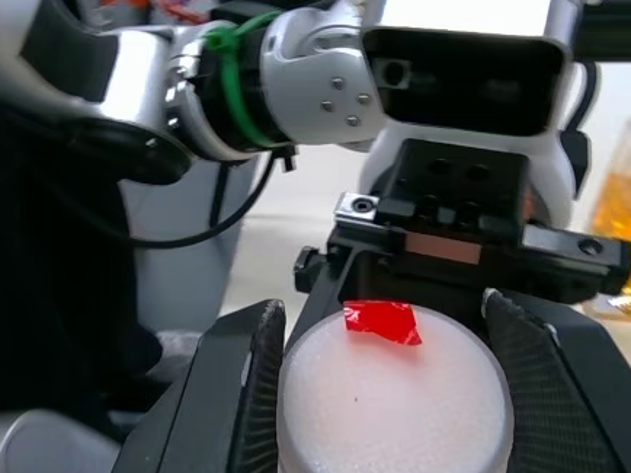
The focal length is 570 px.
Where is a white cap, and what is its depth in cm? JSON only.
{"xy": [394, 432], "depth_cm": 8.3}
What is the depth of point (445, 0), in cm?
10.1
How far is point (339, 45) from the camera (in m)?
0.233
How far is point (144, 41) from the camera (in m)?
0.279
